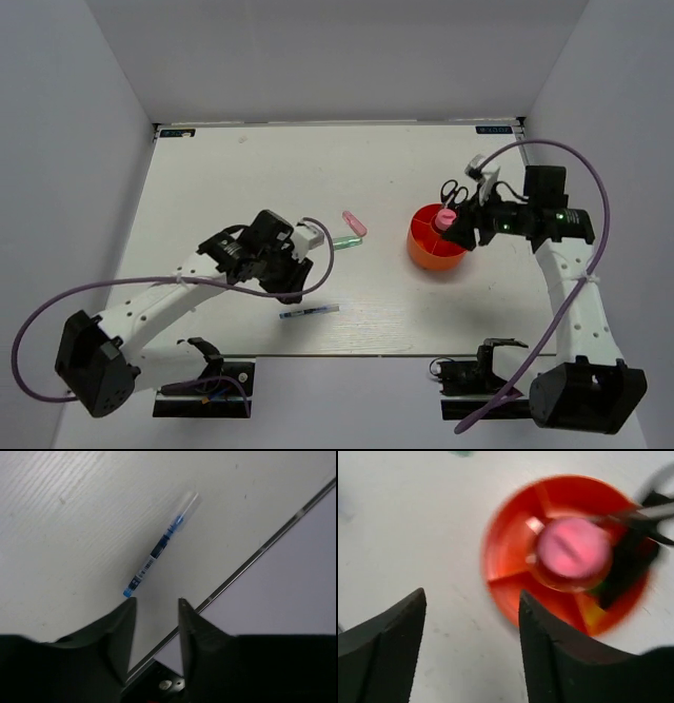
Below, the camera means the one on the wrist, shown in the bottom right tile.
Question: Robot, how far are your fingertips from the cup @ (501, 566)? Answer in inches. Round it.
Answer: The cup @ (501, 566) sits 6 in from the gripper's fingertips.

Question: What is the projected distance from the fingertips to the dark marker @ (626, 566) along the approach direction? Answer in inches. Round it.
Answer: Looking down the gripper's axis, the fingertips are behind the dark marker @ (626, 566) by 3 in.

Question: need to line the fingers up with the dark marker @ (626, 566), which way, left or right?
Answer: The dark marker @ (626, 566) is positioned to the gripper's right.

